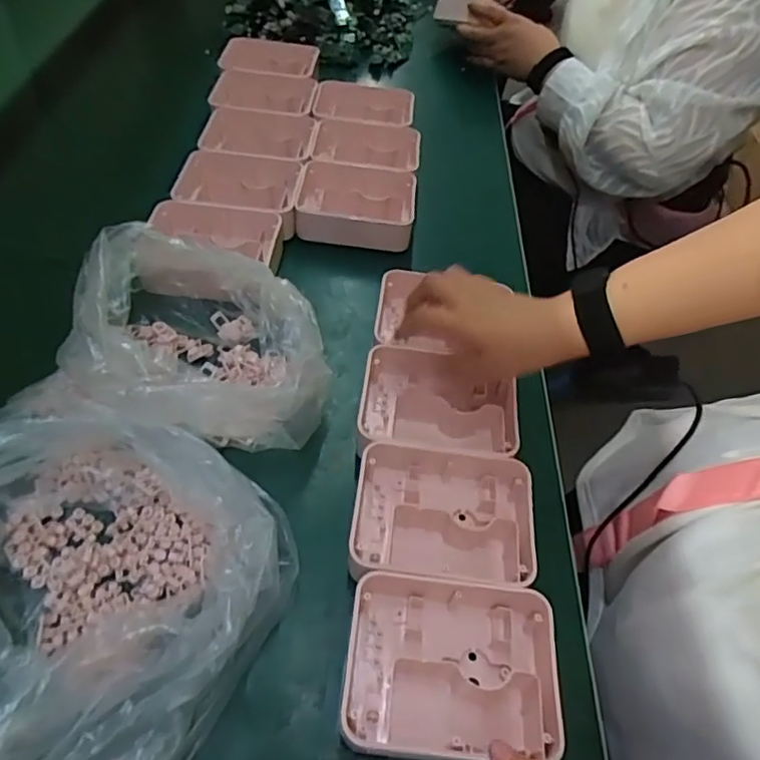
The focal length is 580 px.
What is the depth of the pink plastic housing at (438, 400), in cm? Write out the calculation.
Edge pixels: (359, 401), (517, 401)
Real size ≈ 13.3 cm
Size in pixels = 517 − 359 = 158 px
Depth = focal length × real size ÷ size in pixels = 580 × 13.3 ÷ 158 = 48.8 cm
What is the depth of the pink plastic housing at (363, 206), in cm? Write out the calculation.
Edge pixels: (296, 200), (415, 215)
Real size ≈ 13.4 cm
Size in pixels = √((415 − 296)² + (215 − 200)²) = 120 px
Depth = focal length × real size ÷ size in pixels = 580 × 13.4 ÷ 120 = 64.8 cm
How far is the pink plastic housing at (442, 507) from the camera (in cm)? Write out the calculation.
Edge pixels: (352, 517), (533, 517)
Real size ≈ 13.5 cm
Size in pixels = 533 − 352 = 181 px
Depth = focal length × real size ÷ size in pixels = 580 × 13.5 ÷ 181 = 43.3 cm
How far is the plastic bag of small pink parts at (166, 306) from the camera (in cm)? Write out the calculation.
Edge pixels: (73, 299), (329, 383)
Real size ≈ 21.6 cm
Size in pixels = √((329 − 73)² + (383 − 299)²) = 269 px
Depth = focal length × real size ÷ size in pixels = 580 × 21.6 ÷ 269 = 46.6 cm
